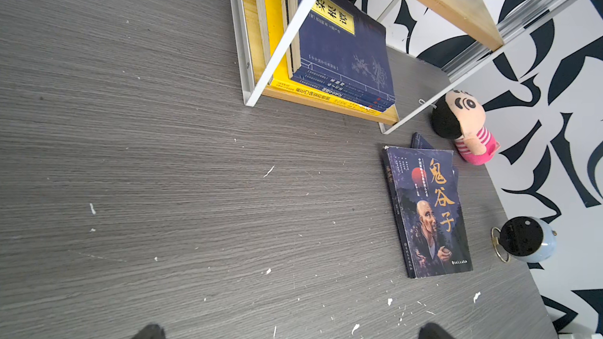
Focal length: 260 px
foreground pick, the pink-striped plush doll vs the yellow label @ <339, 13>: the yellow label
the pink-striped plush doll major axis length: 17.6 centimeters
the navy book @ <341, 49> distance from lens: 37.7 centimeters
